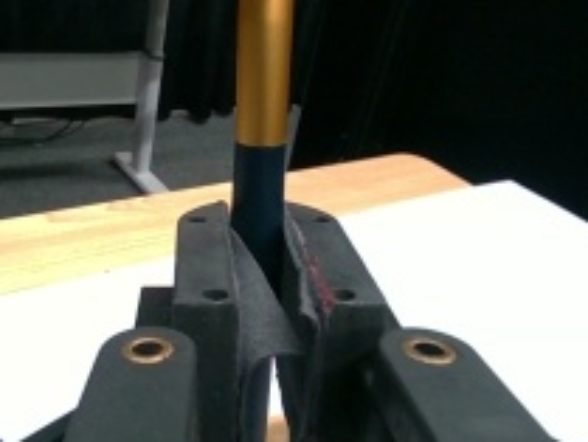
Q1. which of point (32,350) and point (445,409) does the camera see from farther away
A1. Between point (32,350) and point (445,409), the greater distance from the camera belongs to point (32,350).

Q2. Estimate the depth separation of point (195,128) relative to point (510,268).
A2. Depth-wise, point (195,128) exceeds point (510,268) by 1851 millimeters.

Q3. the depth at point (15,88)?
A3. The camera depth at point (15,88) is 1471 millimeters.

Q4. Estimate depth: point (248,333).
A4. The image puts point (248,333) at a depth of 84 millimeters.

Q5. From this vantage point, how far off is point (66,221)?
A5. Measured from the camera, point (66,221) is 391 millimeters away.

